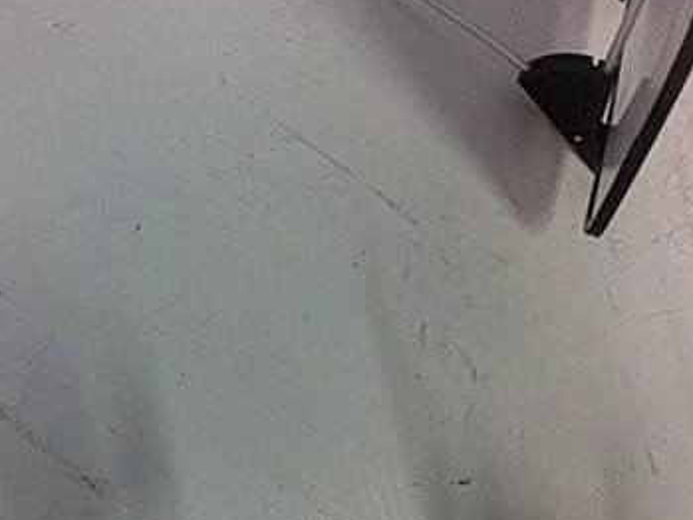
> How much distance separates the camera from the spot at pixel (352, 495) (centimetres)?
20.2 centimetres
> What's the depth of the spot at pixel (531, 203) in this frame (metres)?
0.282 metres
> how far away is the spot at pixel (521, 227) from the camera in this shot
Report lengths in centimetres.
27.4 centimetres
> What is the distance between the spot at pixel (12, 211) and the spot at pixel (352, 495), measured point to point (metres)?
0.133 metres
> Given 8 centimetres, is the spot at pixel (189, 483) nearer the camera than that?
Nope
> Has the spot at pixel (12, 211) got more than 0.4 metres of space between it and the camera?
Nope
